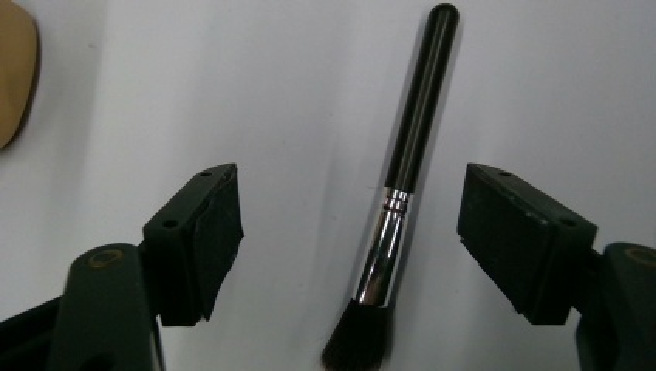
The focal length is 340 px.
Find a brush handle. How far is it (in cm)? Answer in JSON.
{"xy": [443, 17], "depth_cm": 12.9}
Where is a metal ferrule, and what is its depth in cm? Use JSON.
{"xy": [372, 294], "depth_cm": 13.1}
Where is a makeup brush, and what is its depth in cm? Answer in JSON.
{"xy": [356, 347], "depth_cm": 13.1}
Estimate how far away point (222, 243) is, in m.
0.088
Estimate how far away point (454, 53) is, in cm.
13.6
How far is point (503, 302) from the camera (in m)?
0.134
